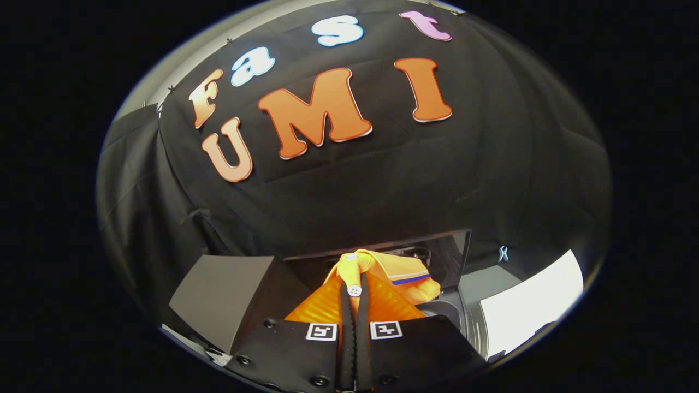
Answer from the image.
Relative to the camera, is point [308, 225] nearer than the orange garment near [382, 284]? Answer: No.
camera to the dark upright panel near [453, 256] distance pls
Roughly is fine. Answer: 0.34 m or so.
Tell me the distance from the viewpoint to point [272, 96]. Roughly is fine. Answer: Somewhere near 0.54 m.
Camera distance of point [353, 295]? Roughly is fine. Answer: The depth is 0.10 m.
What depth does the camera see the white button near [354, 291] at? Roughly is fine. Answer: The camera is 0.11 m from the white button near [354, 291].
